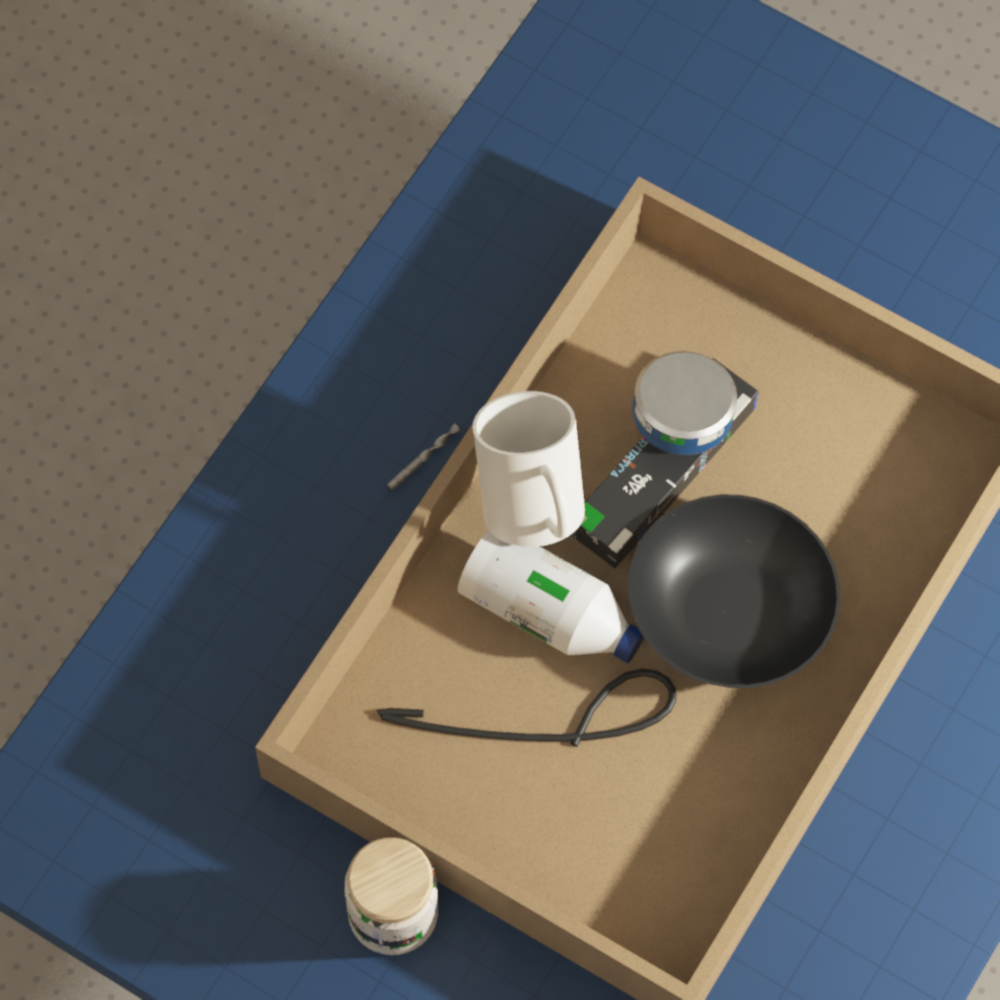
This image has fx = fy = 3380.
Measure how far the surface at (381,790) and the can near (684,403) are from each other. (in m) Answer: 0.40 meters
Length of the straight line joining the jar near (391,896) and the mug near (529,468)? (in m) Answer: 0.36 meters
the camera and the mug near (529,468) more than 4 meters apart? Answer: no
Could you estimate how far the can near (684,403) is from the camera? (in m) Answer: 2.79 meters
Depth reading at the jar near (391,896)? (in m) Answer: 2.61 meters
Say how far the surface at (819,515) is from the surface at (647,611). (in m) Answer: 0.18 meters
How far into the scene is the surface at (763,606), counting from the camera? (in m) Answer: 2.80 meters
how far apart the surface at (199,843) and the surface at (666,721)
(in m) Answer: 0.39 meters
